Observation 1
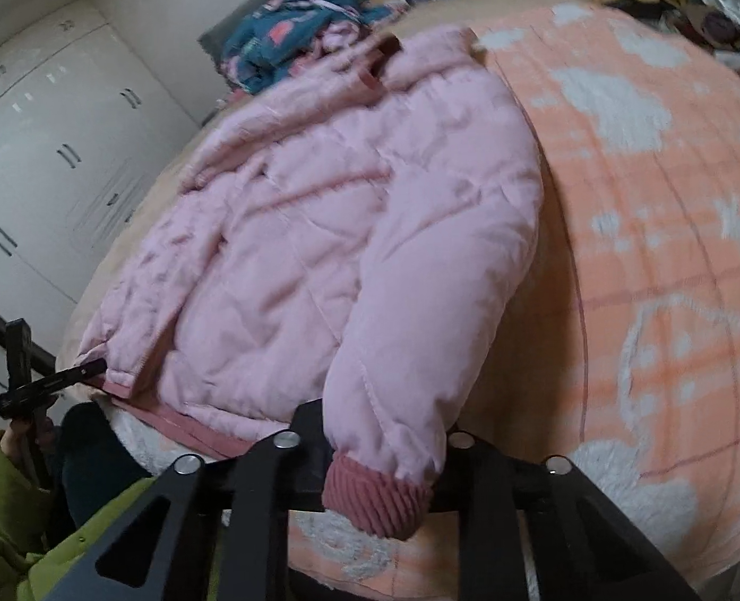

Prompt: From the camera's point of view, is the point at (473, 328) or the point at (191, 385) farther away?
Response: The point at (191, 385).

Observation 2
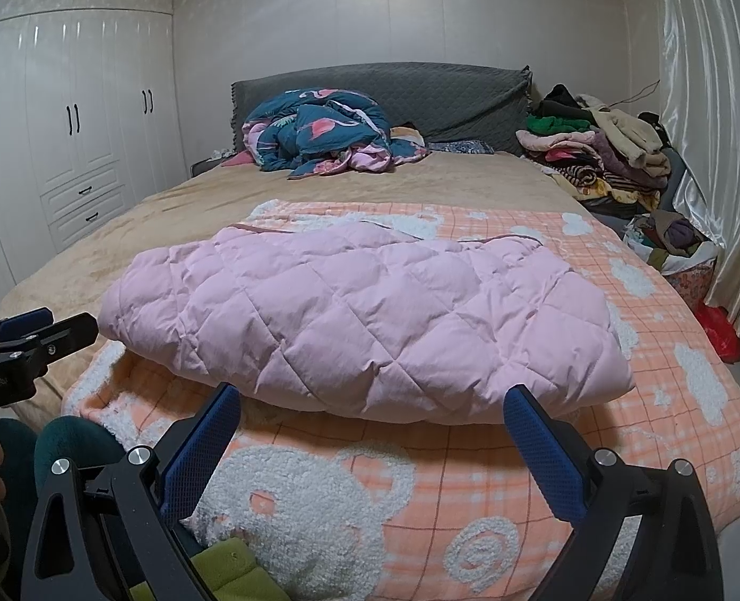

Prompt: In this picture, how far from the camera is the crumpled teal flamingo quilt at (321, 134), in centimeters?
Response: 127.6cm.

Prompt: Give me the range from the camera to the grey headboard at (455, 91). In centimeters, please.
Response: 177.7cm.

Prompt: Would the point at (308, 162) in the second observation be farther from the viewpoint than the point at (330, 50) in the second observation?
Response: No.

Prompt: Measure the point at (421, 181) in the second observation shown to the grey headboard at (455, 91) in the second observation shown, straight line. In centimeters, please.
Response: 120.5cm.

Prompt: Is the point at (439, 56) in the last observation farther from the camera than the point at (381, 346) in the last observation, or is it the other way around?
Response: The point at (439, 56) in the last observation.

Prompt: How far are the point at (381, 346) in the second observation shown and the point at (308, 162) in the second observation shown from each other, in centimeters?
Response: 122.8cm.

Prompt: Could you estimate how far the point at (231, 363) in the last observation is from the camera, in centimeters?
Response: 28.1cm.

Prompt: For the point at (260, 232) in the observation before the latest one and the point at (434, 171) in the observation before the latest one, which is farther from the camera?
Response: The point at (260, 232) in the observation before the latest one.

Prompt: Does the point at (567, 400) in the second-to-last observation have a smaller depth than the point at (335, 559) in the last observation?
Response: Yes.

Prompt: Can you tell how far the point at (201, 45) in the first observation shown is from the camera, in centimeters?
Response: 164.3cm.

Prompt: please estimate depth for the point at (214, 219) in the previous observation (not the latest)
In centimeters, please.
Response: 31.5cm.

